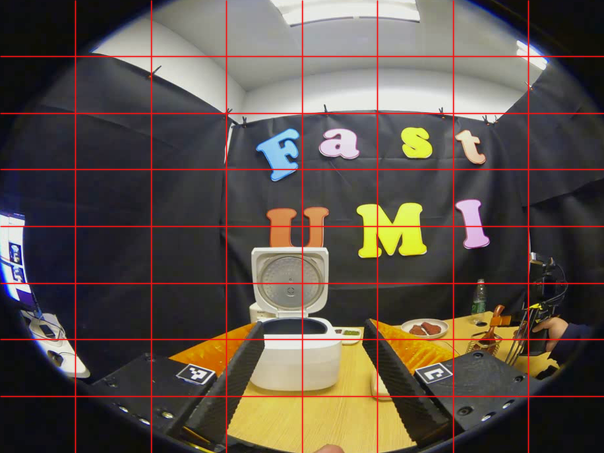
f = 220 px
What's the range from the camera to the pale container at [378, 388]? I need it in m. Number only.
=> 0.279
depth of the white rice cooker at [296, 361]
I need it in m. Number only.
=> 0.314
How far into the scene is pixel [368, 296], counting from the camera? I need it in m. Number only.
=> 0.864
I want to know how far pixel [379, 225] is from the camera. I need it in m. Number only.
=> 0.926
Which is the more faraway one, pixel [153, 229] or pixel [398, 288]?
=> pixel [398, 288]
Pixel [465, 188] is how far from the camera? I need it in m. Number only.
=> 0.812
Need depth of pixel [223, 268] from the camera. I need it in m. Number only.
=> 1.001
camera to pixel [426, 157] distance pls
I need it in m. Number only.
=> 0.923
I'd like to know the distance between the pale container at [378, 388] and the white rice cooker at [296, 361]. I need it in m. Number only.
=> 0.185
